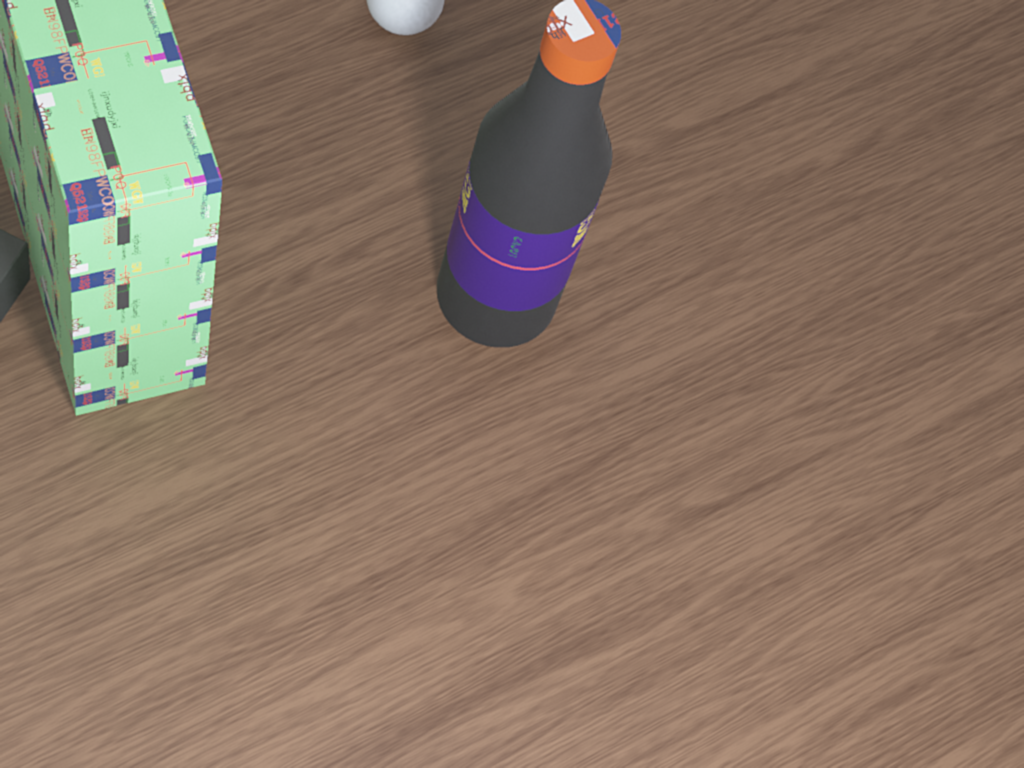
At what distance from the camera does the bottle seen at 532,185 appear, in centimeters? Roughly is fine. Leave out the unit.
97

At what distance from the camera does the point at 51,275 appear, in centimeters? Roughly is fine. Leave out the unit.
100

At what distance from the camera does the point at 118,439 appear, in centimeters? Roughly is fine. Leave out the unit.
105

